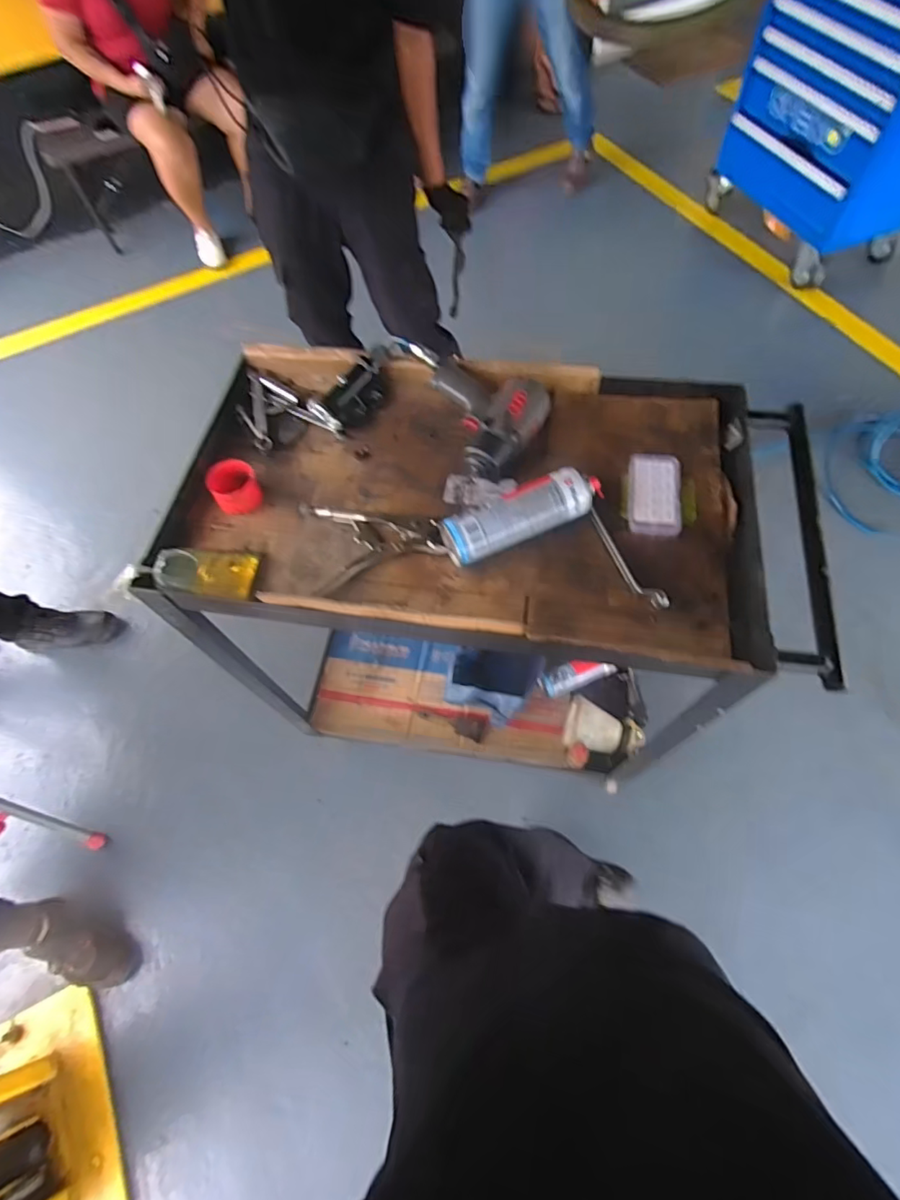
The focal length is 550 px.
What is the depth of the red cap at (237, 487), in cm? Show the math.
Edge pixels: (206, 487), (261, 487)
Physical size ≈ 8.1 cm
Size in the image = 261 - 206 = 55 px
Depth = focal length · physical size / size in the image = 550 · 8.1 / 55 = 81.0 cm
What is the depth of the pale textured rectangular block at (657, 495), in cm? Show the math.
Edge pixels: (654, 455), (654, 537)
Physical size ≈ 11.2 cm
Size in the image = 537 - 455 = 82 px
Depth = focal length · physical size / size in the image = 550 · 11.2 / 82 = 75.1 cm
